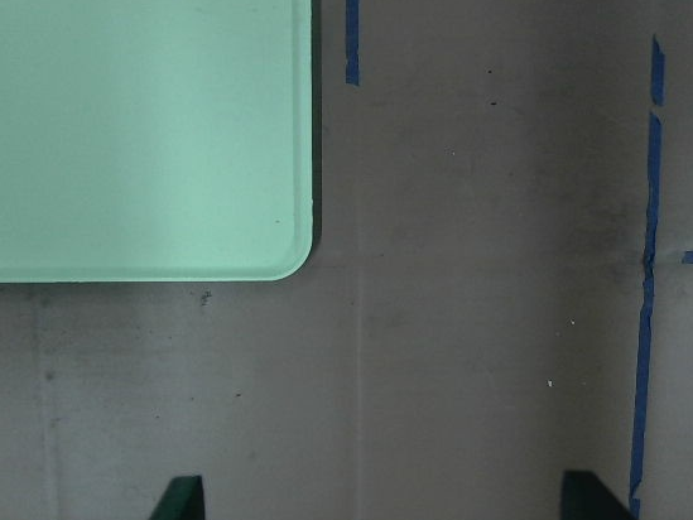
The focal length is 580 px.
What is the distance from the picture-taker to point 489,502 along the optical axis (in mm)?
478

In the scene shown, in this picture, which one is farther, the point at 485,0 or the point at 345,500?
the point at 345,500

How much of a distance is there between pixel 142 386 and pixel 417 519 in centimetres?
24.9

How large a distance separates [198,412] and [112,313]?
103mm

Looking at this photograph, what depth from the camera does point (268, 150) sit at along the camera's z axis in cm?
44.7

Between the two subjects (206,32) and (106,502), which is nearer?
(206,32)

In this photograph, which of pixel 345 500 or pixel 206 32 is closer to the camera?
pixel 206 32

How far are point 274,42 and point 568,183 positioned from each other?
250mm

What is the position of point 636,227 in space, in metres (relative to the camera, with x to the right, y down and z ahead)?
(0.229, -0.025, 0.463)

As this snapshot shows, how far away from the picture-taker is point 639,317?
18.48 inches

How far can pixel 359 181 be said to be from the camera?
17.76 inches

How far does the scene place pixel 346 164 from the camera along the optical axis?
44.9 cm

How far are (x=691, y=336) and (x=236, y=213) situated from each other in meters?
0.377

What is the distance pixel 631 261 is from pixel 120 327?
16.00 inches

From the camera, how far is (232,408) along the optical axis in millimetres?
463

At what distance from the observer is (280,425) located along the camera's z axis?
0.466 metres

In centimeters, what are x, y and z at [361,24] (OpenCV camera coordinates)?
(1.1, -17.6, 44.1)

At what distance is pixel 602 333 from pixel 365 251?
203mm

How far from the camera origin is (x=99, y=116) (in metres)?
0.438

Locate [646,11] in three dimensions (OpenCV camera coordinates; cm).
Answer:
(22.9, -18.9, 44.8)

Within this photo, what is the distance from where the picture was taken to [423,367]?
46.6 centimetres
